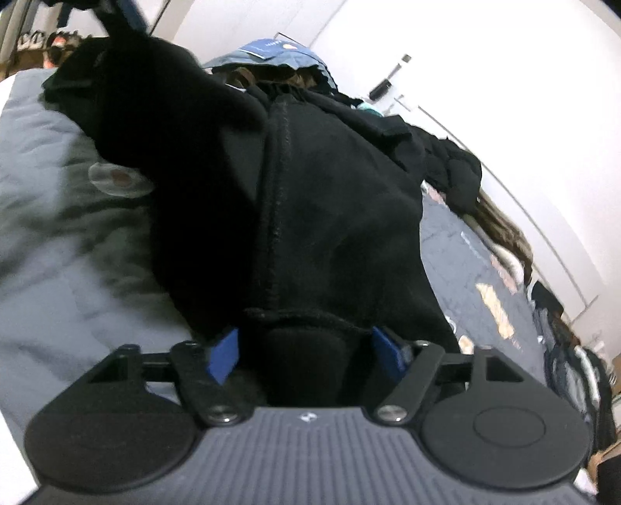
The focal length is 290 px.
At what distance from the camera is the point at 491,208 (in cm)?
123.0

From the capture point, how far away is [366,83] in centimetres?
181.8

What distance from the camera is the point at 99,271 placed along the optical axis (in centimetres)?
17.7

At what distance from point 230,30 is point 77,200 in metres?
1.999

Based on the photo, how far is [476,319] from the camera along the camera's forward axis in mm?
555

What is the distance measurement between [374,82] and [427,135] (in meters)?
0.763

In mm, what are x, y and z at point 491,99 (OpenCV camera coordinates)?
(1143, -1018, 1335)

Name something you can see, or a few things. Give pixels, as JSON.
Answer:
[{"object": "black garment", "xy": [310, 202]}]

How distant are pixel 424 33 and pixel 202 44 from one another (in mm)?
1549

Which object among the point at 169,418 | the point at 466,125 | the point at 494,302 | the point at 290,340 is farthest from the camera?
the point at 466,125

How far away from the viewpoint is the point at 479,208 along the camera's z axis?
1241mm

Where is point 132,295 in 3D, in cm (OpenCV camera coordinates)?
(-13.3, 2.6, 18.5)

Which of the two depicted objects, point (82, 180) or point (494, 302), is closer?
point (82, 180)

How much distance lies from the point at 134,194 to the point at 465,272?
78.1 cm

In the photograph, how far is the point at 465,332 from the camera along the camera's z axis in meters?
0.469

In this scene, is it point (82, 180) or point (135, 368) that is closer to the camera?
point (135, 368)

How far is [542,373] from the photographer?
65.7 centimetres

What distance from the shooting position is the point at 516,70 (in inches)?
46.05
